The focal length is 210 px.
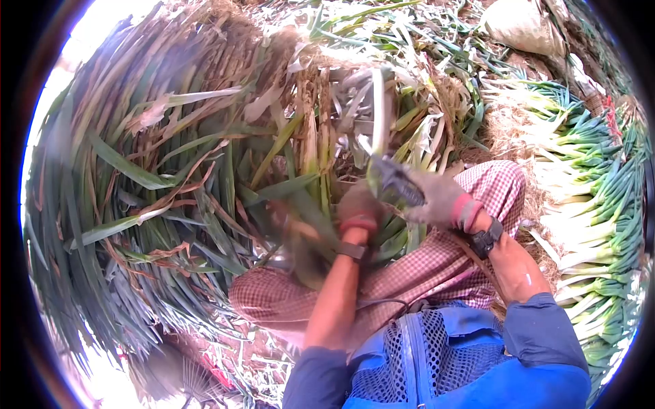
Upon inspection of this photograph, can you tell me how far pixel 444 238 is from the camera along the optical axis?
384 millimetres

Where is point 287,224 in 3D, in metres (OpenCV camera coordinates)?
(-0.138, 0.042, 0.521)

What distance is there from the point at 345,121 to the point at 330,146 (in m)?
0.08

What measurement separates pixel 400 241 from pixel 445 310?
251 millimetres

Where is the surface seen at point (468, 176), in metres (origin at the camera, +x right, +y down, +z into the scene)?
(0.318, -0.079, 0.449)

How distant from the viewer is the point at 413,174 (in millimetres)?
344

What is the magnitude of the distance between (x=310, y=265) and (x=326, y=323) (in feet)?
0.56

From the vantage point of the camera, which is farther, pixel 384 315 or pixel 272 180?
pixel 272 180

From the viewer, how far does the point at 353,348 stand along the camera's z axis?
352 mm

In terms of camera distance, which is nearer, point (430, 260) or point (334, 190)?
point (430, 260)

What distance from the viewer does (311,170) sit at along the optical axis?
506mm

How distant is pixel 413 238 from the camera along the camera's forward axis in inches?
17.98

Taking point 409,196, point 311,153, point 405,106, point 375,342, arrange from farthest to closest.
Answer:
point 405,106, point 311,153, point 409,196, point 375,342

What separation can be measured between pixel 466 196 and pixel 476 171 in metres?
0.20

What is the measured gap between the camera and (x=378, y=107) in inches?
19.29

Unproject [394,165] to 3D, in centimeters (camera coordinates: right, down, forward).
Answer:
(10.1, -8.0, 38.3)

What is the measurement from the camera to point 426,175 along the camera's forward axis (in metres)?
0.33

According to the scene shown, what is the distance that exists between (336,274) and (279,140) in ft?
1.20

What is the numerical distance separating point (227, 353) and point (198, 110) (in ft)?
4.41

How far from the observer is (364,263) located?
38.3 centimetres

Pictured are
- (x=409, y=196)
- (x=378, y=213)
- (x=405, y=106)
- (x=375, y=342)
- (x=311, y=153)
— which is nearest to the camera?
(x=375, y=342)

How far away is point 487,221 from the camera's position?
265 mm

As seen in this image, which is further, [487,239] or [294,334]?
[294,334]
